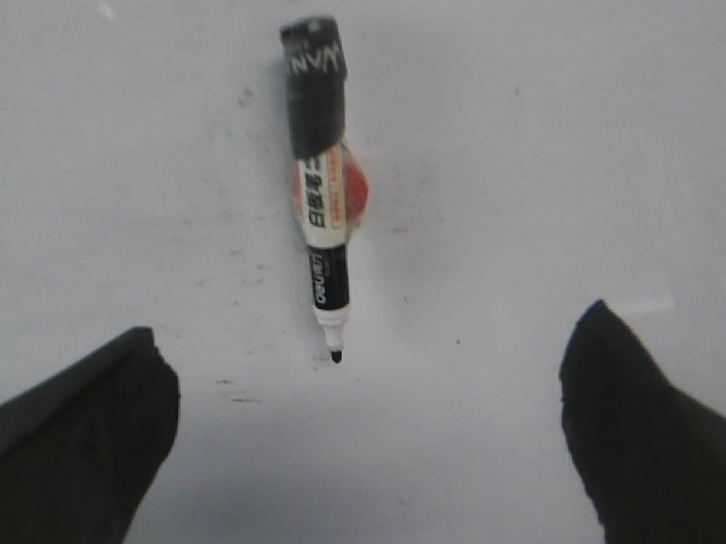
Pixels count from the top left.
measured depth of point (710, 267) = 25.0 centimeters
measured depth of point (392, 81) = 21.7 centimeters
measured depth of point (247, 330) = 26.7 centimeters
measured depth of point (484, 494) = 31.7 centimeters
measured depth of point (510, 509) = 32.2 centimeters
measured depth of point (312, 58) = 18.3 centimeters
